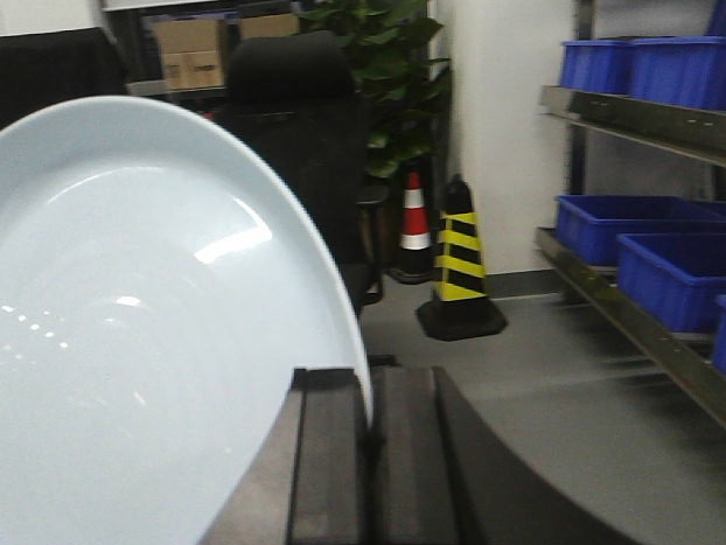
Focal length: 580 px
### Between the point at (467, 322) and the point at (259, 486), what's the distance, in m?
2.205 m

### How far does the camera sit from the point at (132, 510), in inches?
6.4 in

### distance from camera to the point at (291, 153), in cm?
175.6 cm

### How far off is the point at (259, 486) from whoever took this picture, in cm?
8.2 cm

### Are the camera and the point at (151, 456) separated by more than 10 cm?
yes

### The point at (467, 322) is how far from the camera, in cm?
224.0 cm

